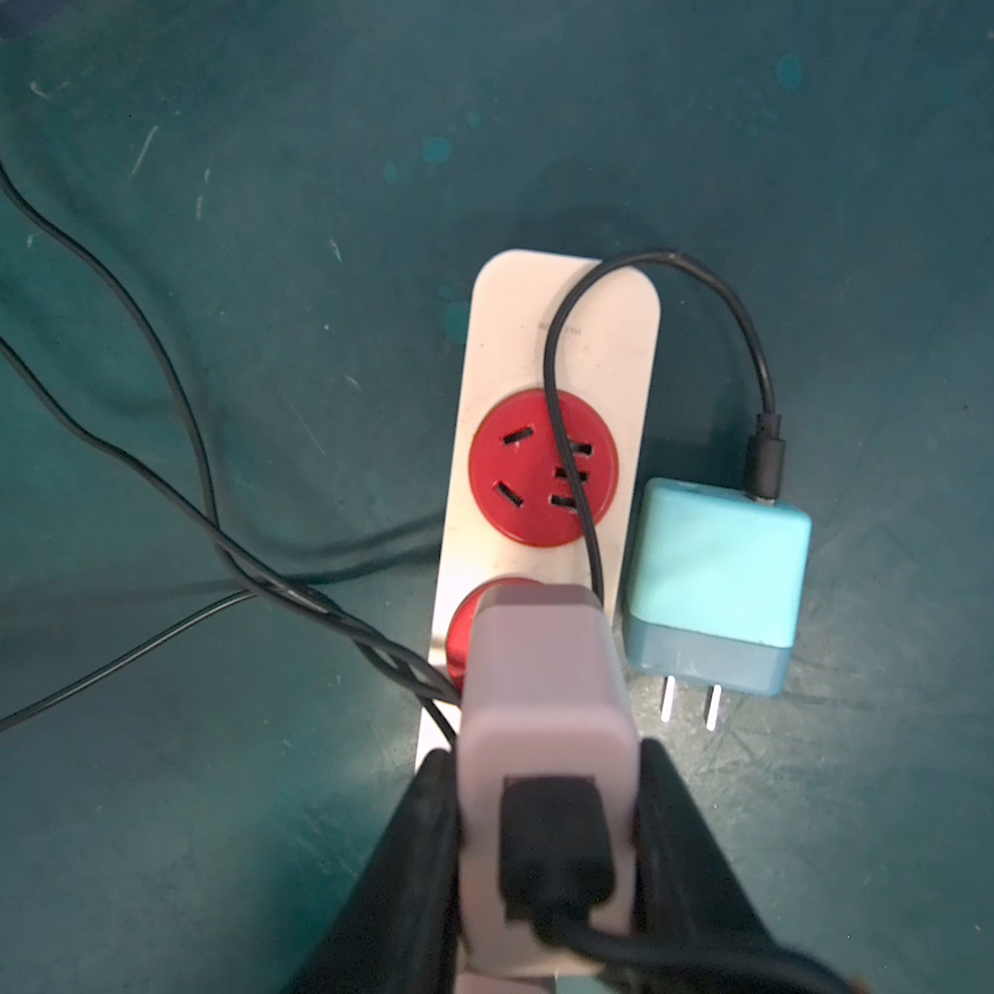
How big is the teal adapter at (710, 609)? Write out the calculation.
Actual size ~ 4.8 cm
Endpoints: (698, 682), (731, 489)
Size in the image = sqrt((731 - 698)**2 + (682 - 489)**2) = 196 px
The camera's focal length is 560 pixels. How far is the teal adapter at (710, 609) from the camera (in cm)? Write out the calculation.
Distance from the camera = focal length * actual size / size in the image = 560 * 4.8 / 196 = 13.7 cm
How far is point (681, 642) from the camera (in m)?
0.145
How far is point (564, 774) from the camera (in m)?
0.074
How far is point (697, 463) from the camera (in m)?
0.164
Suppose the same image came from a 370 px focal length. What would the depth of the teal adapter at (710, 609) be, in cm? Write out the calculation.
Distance from the camera = focal length * actual size / size in the image = 370 * 4.8 / 196 = 9.1 cm
